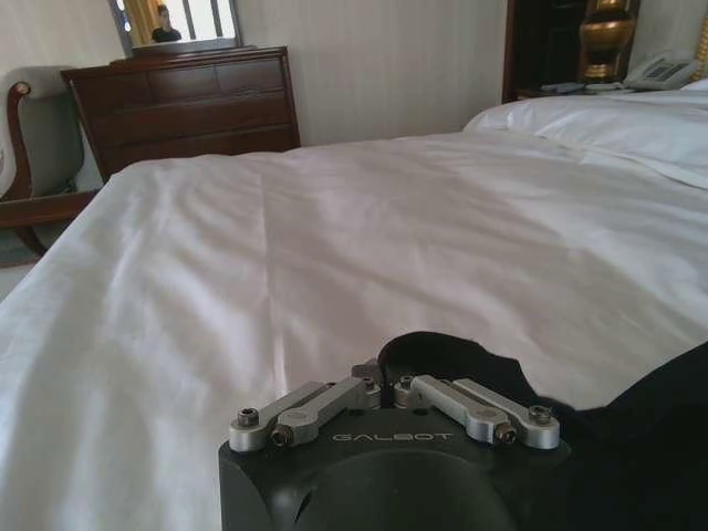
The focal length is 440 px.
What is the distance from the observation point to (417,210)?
66.7 centimetres

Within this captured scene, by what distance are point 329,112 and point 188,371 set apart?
9.502 ft

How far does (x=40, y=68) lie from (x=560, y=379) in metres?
2.717

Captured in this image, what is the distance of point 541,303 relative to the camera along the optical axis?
424 millimetres

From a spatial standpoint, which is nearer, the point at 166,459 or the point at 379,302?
the point at 166,459

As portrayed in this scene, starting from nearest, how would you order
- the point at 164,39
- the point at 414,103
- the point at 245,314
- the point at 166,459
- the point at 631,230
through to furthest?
the point at 166,459
the point at 245,314
the point at 631,230
the point at 164,39
the point at 414,103

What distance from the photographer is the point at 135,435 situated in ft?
1.065

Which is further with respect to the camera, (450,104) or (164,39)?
(450,104)

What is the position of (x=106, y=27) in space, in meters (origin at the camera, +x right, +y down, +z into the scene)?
(-1.467, -1.438, 2.537)

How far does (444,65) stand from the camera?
304.9 cm

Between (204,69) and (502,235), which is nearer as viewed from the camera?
(502,235)

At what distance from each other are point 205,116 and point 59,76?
716mm

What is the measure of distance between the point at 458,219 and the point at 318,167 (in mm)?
420

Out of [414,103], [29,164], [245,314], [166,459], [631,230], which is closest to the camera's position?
[166,459]

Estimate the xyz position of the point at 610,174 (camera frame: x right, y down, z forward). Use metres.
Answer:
(0.443, -0.170, 0.757)

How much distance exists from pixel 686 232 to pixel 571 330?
267 millimetres

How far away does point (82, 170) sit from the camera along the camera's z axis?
2.724 meters

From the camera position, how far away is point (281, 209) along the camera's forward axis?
0.717 m

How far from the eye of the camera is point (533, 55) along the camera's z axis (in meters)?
2.962

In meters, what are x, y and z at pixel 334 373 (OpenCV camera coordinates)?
(-0.018, 0.084, 0.360)

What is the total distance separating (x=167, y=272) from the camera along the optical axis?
55.7cm

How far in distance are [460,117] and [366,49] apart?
0.849m

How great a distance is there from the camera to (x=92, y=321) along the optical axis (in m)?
0.478
